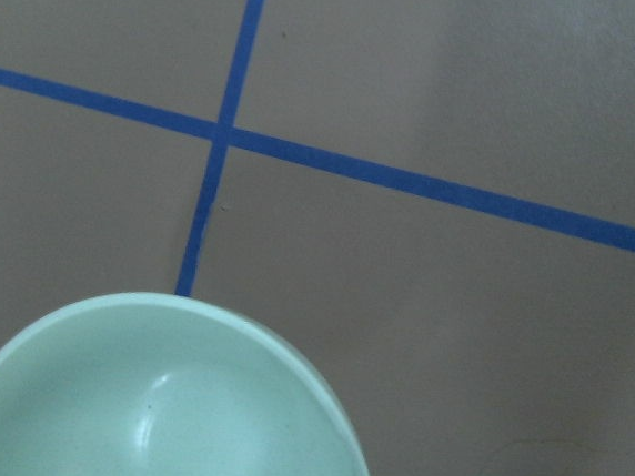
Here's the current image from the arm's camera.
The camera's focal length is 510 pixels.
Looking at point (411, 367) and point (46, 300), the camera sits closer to point (411, 367).
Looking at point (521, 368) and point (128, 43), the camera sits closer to point (521, 368).
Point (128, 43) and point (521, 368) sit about 11 inches from each other.
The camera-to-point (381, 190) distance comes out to 11 inches.
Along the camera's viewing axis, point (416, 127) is 10 inches out.
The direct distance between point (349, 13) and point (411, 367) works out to 8 inches.
